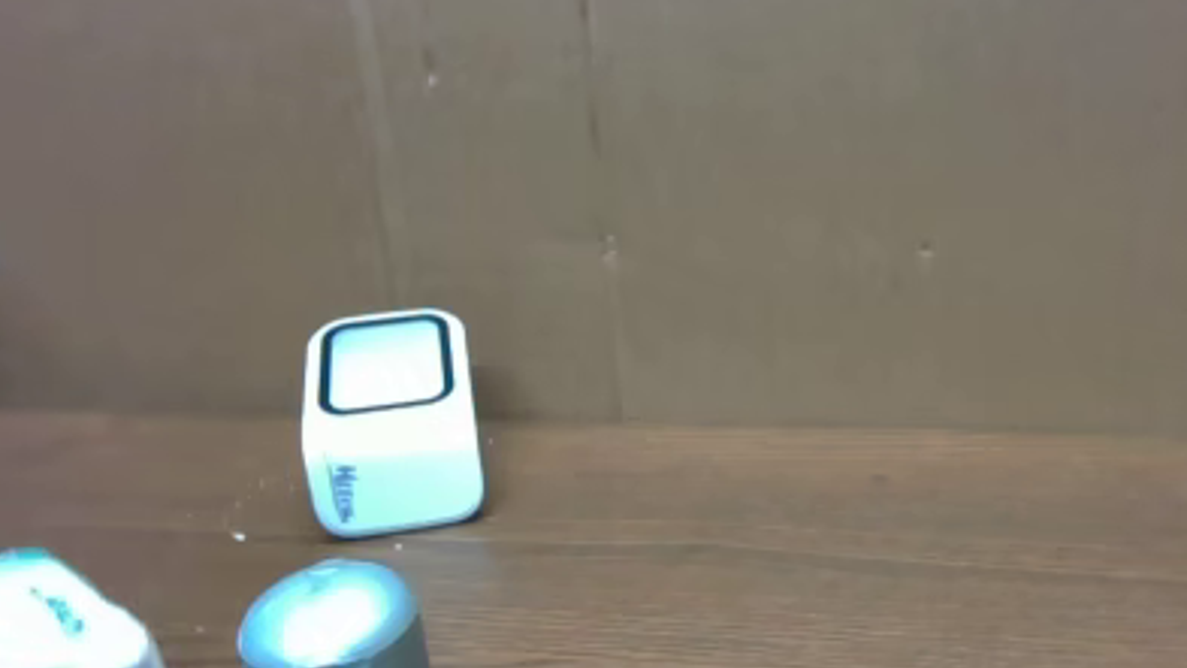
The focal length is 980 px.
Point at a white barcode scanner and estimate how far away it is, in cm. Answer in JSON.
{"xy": [394, 463], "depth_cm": 51.1}
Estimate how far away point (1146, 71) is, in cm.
51.5
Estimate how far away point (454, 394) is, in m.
0.533
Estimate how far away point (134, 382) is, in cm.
71.6
